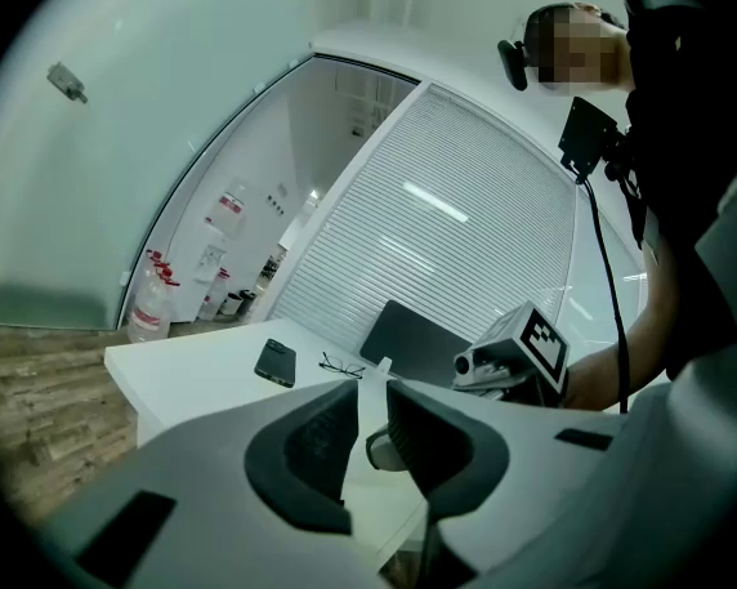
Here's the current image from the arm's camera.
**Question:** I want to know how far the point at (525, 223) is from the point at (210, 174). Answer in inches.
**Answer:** Approx. 83.9 inches

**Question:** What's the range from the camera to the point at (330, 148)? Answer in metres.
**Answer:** Approx. 2.413 metres

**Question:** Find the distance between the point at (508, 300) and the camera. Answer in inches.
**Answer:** Approx. 30.5 inches

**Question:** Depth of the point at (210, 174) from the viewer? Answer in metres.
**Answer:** Approx. 1.096 metres

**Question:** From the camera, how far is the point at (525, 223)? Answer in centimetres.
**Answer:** Approx. 79.9 centimetres

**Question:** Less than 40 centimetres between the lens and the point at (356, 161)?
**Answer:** No

